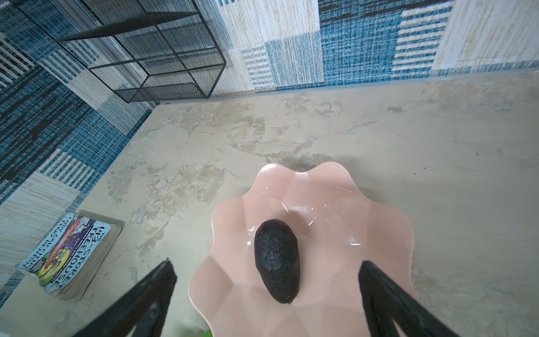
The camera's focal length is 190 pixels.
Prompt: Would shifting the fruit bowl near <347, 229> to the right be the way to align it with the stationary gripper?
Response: no

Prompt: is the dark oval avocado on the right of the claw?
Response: yes

